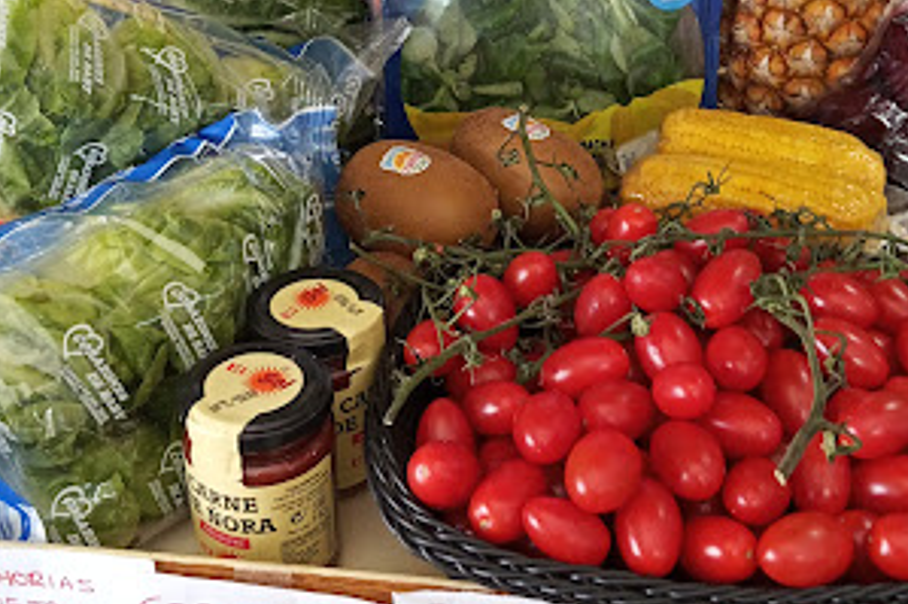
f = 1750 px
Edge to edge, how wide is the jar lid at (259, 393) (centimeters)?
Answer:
6.7 cm
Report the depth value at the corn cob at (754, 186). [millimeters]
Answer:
984 mm
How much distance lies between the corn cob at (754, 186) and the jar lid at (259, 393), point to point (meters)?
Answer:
0.344 m
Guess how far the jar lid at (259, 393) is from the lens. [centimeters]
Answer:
77.4 cm
